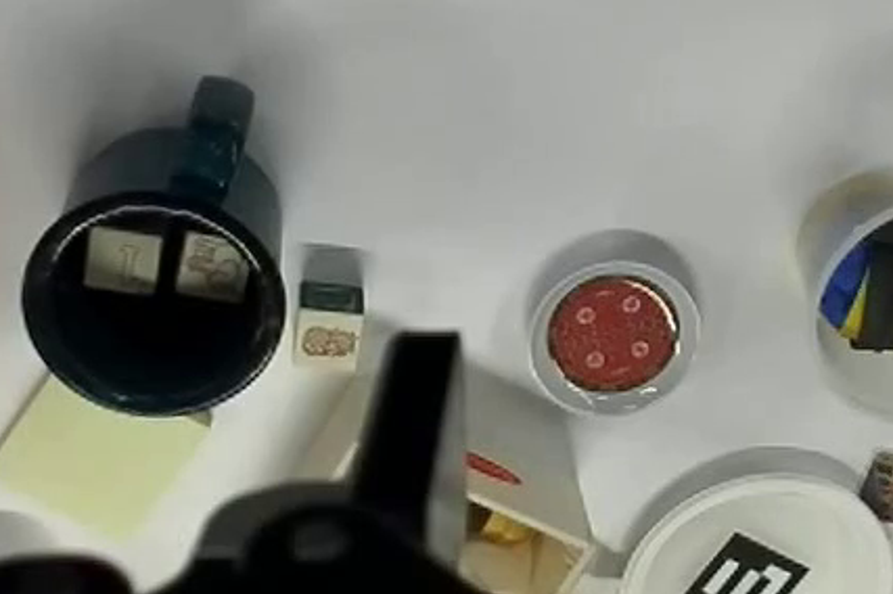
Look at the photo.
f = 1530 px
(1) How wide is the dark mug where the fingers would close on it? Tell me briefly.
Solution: Best guess: 9.9 centimeters.
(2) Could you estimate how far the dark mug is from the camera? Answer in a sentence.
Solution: It's about 66.4 centimeters away.
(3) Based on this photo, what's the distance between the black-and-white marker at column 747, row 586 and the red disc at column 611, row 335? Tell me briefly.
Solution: Approximately 18.1 centimeters.
